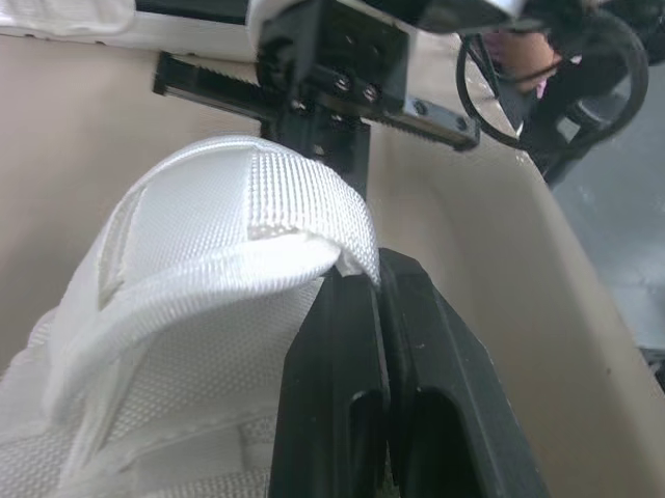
estimated depth of point 282,185	75 mm
estimated depth of point 224,348	86 mm
estimated depth of the white strap seen at 260,197	71 mm
estimated depth of point 531,256	262 mm
estimated depth of point 502,172	313 mm
estimated depth of point 170,317	66 mm
